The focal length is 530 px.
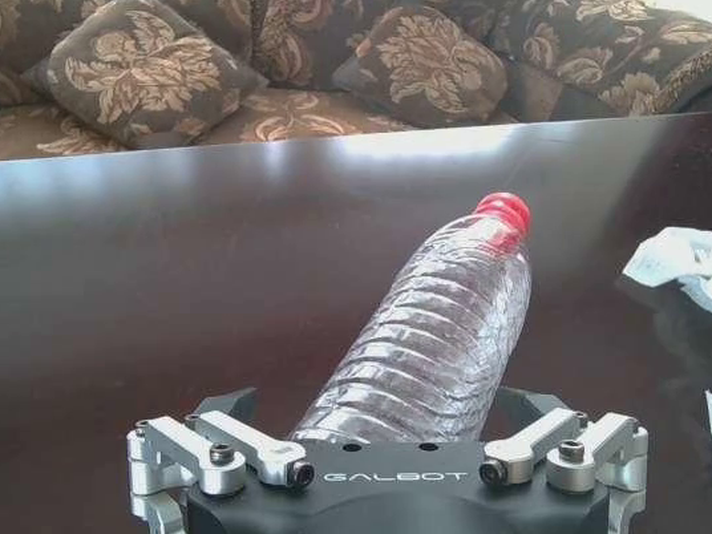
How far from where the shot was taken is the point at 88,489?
0.19 m

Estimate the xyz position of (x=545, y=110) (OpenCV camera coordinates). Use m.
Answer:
(0.463, -0.382, 1.283)

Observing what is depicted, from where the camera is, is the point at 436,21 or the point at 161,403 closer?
the point at 161,403

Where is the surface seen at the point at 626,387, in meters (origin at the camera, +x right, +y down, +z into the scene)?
(0.134, 0.060, 0.257)

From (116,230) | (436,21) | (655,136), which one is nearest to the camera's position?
(116,230)

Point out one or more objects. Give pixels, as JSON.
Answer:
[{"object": "bottle", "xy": [443, 331]}]

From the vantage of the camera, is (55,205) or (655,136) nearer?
(55,205)

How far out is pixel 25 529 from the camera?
6.96 inches

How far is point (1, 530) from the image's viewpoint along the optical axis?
0.576ft

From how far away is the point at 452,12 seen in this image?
132.3cm

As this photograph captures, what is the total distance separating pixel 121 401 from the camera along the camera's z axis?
8.71 inches

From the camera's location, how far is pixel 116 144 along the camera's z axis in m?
1.01

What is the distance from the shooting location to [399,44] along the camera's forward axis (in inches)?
47.50

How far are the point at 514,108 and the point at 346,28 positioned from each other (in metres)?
0.47

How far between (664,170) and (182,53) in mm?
943

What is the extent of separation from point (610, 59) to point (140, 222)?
1.15 meters

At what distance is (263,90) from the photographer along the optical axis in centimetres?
123.5

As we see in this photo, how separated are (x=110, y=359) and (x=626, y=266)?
300 mm
